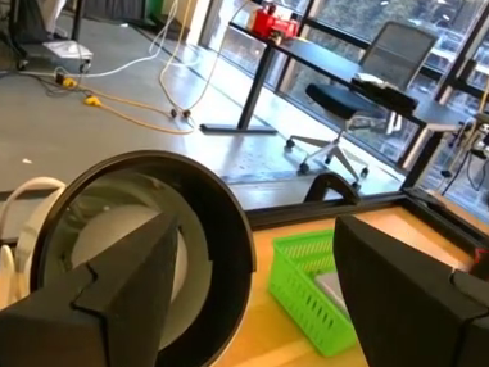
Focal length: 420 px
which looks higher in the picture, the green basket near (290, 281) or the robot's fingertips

the robot's fingertips

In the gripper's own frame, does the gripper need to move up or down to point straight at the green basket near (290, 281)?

down

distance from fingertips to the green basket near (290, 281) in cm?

30.6

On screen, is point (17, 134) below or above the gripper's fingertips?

above

